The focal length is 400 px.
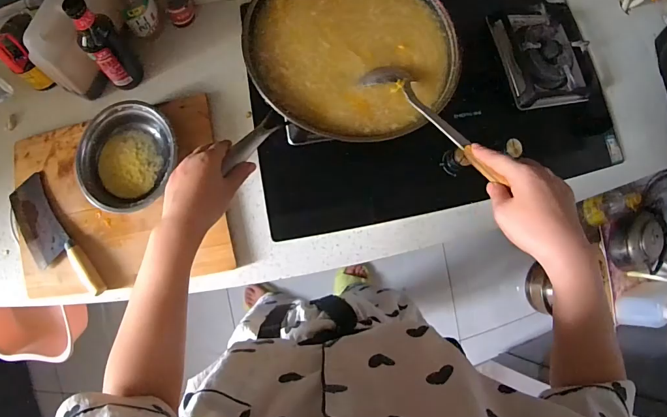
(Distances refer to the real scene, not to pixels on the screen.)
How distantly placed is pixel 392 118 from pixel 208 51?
0.380 meters

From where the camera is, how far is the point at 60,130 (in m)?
0.589

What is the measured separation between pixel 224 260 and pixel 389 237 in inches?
10.46

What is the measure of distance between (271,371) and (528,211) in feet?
0.873

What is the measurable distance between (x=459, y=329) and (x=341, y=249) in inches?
36.15

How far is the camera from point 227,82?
25.71 inches

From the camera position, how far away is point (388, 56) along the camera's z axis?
536 mm

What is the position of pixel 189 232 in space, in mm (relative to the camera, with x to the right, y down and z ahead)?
(-138, 26, 369)

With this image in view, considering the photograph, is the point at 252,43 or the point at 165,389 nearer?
the point at 165,389

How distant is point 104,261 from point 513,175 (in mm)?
600

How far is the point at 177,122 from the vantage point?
63.6cm

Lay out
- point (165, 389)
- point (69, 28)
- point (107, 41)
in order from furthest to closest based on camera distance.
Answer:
point (107, 41), point (69, 28), point (165, 389)

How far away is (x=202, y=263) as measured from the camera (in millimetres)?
596

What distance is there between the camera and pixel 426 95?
0.539 meters

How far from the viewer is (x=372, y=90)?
20.56 inches

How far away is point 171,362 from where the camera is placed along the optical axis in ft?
1.135

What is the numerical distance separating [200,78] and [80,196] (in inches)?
11.70

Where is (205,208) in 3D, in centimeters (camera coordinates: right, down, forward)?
(-12.7, 0.2, 38.6)

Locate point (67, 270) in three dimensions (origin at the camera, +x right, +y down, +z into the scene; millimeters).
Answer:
(-431, 117, 549)

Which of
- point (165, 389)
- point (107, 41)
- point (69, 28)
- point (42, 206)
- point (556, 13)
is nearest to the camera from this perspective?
point (165, 389)

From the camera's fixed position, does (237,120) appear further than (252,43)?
Yes

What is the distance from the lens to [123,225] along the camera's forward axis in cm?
59.5

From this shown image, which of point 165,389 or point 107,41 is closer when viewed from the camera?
point 165,389
